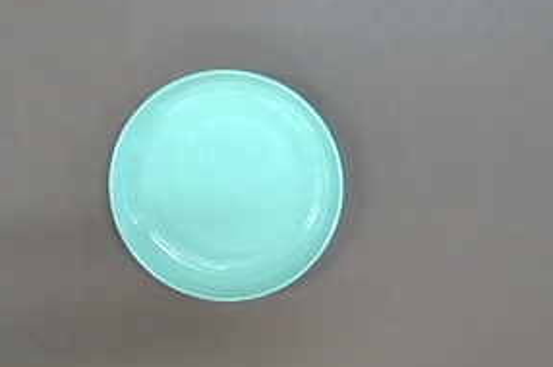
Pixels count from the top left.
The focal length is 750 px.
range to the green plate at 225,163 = 65 centimetres.
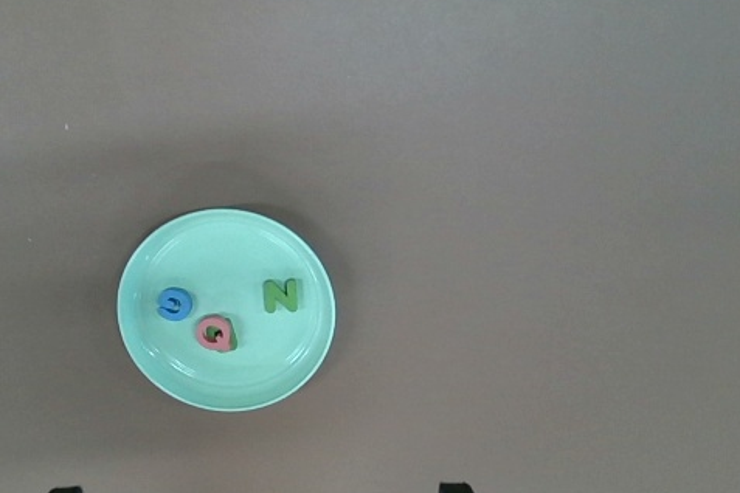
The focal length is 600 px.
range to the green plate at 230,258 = 55 centimetres.
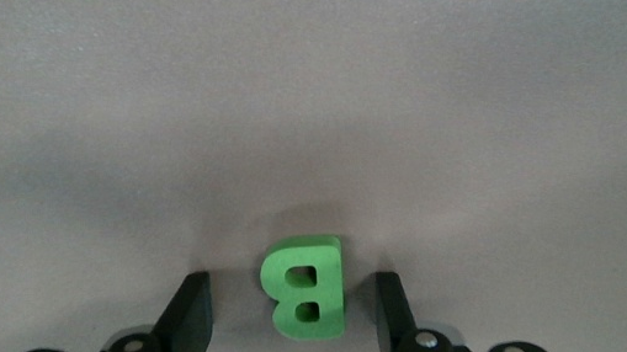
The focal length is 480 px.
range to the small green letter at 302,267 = 15 centimetres.
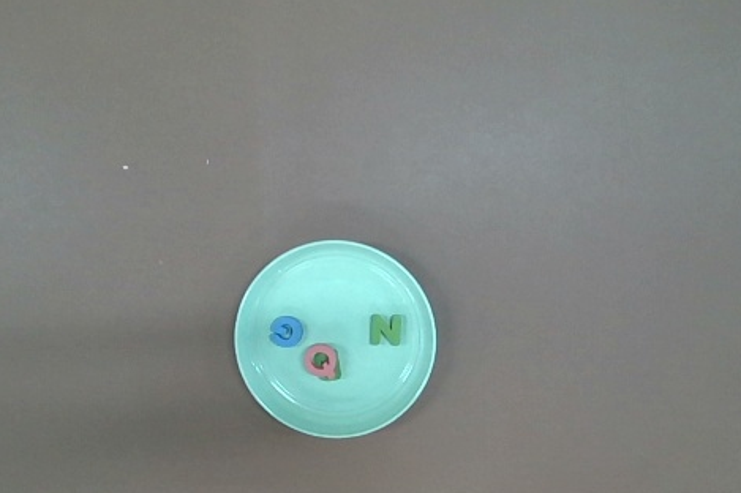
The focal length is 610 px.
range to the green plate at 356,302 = 62 centimetres.
